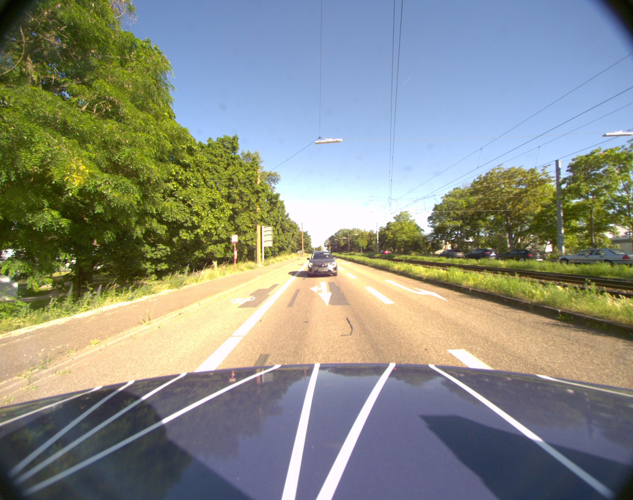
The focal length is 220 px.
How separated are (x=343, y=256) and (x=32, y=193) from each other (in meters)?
42.2

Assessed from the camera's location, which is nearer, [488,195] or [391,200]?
[391,200]

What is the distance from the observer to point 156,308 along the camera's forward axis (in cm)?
692

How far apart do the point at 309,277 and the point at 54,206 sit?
1059cm

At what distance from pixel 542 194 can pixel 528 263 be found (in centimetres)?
2232

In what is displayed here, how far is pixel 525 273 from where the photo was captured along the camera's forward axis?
12703 millimetres

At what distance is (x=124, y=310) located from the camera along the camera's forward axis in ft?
22.5

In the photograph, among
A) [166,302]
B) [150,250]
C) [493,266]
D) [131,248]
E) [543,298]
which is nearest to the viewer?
[543,298]

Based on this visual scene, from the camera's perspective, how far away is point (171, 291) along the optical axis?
9736mm

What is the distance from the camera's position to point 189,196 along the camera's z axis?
9.66 metres

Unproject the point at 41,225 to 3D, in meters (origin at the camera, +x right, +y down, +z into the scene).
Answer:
(-5.54, -0.54, 4.46)

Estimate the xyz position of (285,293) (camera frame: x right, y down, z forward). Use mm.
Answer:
(-1345, 1701, 9263)

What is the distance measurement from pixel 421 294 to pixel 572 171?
29197 millimetres

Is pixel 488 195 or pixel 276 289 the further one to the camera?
pixel 488 195

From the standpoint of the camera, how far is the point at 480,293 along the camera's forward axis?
7.06 metres

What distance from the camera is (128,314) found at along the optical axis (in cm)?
633

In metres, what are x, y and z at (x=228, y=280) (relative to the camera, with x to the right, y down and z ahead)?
(-5.45, 1.72, 13.52)

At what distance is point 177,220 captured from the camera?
9.00 m

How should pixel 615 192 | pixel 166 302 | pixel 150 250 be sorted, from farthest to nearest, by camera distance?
pixel 615 192
pixel 150 250
pixel 166 302

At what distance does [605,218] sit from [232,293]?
3975 centimetres

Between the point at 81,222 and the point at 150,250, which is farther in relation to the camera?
the point at 150,250

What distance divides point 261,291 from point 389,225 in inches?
2496

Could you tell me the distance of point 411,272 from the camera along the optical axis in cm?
1239
